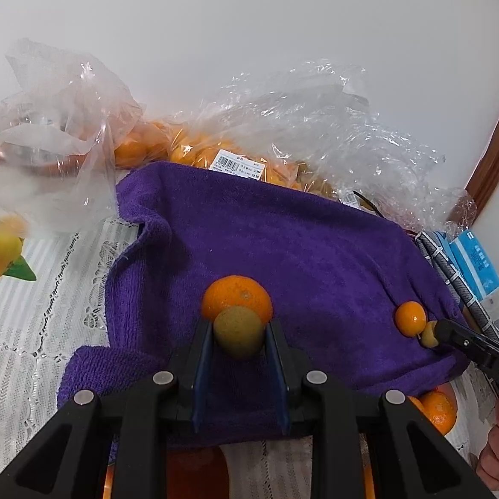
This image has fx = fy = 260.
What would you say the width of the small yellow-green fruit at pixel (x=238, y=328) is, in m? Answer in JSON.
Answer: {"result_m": 0.021}
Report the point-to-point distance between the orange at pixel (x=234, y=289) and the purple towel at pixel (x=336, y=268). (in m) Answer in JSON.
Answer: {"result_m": 0.144}
